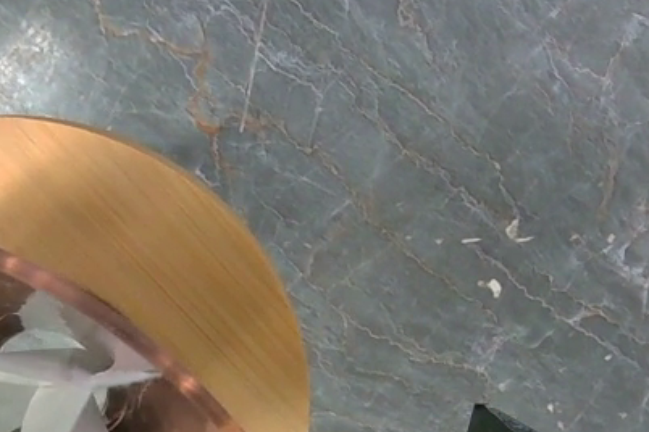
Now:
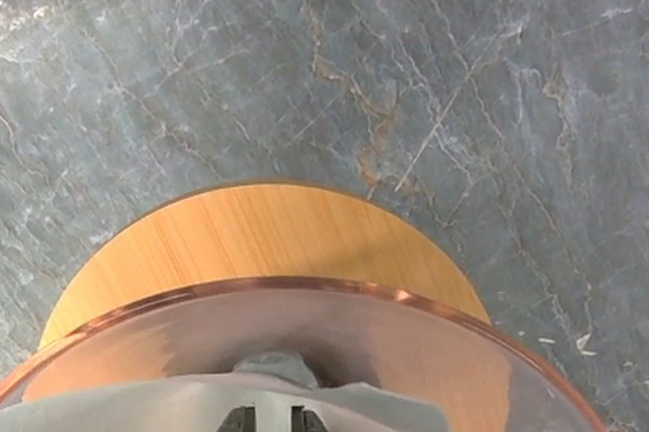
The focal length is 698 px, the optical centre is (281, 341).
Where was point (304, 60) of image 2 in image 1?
[89, 25]
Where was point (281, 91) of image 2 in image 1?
[79, 66]
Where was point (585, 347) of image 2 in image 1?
[518, 234]
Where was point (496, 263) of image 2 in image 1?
[381, 173]
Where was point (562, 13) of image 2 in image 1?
out of view
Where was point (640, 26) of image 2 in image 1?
out of view
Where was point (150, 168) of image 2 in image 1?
out of view
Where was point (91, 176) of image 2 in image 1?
out of view
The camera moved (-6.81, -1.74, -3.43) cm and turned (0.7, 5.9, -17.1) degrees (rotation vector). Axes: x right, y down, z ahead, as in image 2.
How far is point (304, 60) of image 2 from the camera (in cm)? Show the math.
In image 1: (89, 25)
Lens distortion: small
With the camera's turn undone = (89, 25) rotated by (-0.7, -5.9, 17.1) degrees = (116, -27)
Parallax in x = 116 - 304 = -188 px
Pixels from centre = 116 - 281 = -165 px
Depth = (focal length * move right - pixels from centre * move ahead) / parallax = (698 * (-6.81) - (-165) * (-3.43)) / (-188) = (-4753.38 - 565.95) / (-188) = -5319.33 / (-188) = 28.3 cm
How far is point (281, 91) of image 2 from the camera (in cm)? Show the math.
In image 1: (79, 66)
Lens distortion: small
With the camera's turn undone = (79, 66) rotated by (-0.7, -5.9, 17.1) degrees = (93, 9)
Parallax in x = 93 - 281 = -188 px
Pixels from centre = 93 - 281 = -188 px
Depth = (focal length * move right - pixels from centre * move ahead) / parallax = (698 * (-6.81) - (-188) * (-3.43)) / (-188) = (-4753.38 - 644.84) / (-188) = -5398.22 / (-188) = 28.7 cm
